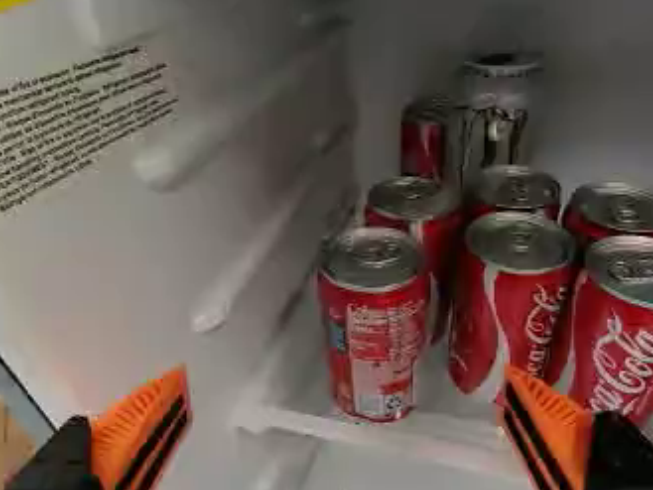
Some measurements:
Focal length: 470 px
The spot at pixel 199,129 has a depth from the camera of 223 mm.
The silver can at 501,112 lies at roughly 317 mm from the camera.
The spot at pixel 237,135 appears at a camera distance of 255 mm.
In camera coordinates, the spot at pixel 84,185 has a depth of 166 mm.
The range from the camera to the spot at pixel 128,306 is 190 mm.
From the viewpoint of this photo, the spot at pixel 235,118 is 247 mm away.
By my estimate, the spot at pixel 378,354 is 228 mm from the camera.
